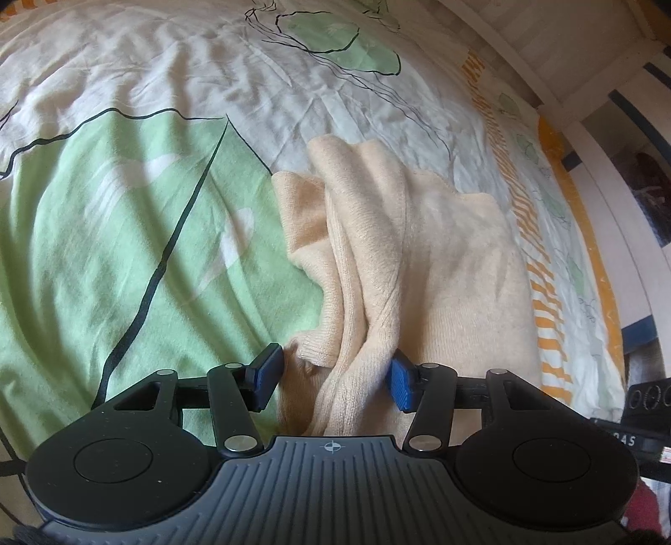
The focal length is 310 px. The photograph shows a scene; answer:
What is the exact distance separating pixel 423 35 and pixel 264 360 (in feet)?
3.72

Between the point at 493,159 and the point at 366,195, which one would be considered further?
the point at 493,159

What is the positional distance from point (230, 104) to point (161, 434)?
0.24 metres

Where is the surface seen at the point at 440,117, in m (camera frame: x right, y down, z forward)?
(0.177, -0.264, 0.435)

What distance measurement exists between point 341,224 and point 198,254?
74 millimetres

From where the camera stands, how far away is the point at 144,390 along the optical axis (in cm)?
8.1

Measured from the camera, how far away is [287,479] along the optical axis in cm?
5.2

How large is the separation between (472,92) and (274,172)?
0.89m

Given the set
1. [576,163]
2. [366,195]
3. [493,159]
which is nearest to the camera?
[366,195]

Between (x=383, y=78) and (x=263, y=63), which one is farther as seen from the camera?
(x=383, y=78)

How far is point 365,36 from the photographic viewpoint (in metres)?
0.47

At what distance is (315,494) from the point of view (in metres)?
0.05

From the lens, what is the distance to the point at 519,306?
0.19m

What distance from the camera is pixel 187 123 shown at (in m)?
0.18

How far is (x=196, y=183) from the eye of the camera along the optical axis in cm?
16.4

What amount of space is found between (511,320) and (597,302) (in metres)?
0.66

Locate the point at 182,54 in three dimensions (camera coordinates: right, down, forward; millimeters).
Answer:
(-139, -210, 208)

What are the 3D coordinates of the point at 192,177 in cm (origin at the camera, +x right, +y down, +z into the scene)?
(-8.2, -6.0, 16.4)

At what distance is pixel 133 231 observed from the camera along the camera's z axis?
129 mm

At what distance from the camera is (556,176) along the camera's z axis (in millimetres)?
838

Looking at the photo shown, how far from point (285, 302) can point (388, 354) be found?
0.07m

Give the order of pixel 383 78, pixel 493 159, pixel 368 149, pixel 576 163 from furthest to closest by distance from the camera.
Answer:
pixel 576 163 > pixel 493 159 > pixel 383 78 > pixel 368 149

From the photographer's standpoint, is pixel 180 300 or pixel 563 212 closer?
pixel 180 300
